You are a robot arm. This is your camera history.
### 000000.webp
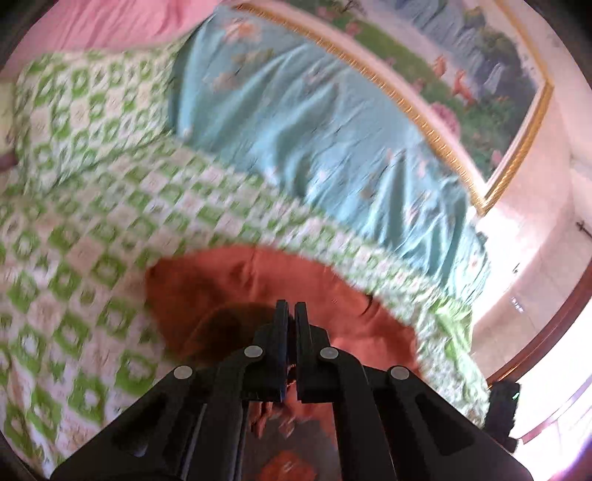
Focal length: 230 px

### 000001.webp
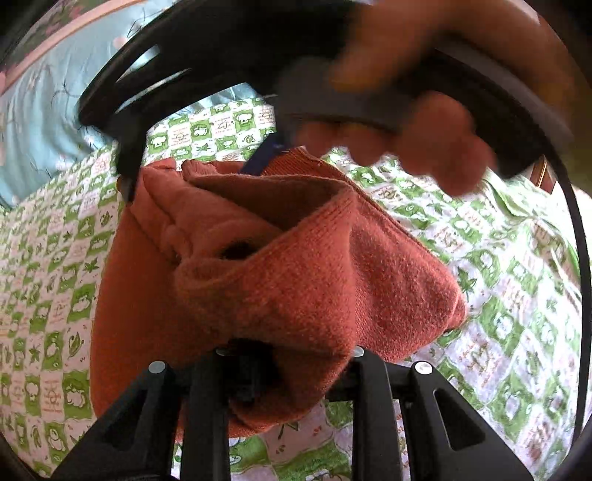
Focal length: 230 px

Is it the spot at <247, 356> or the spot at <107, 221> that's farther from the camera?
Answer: The spot at <107, 221>.
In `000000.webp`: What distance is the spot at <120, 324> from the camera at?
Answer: About 19.2 cm.
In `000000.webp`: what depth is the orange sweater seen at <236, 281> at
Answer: About 31.9 cm.
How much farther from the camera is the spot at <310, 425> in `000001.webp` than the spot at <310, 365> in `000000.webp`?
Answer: 2.9 cm.
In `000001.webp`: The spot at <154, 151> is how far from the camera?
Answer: About 30.1 cm.
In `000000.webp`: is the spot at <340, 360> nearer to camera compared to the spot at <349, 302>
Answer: Yes.
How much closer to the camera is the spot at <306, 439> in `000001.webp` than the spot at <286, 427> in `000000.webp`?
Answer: 11.8 cm.
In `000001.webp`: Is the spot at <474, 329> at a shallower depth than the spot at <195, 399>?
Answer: No.
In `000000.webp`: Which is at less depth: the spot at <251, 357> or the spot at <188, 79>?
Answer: The spot at <251, 357>.
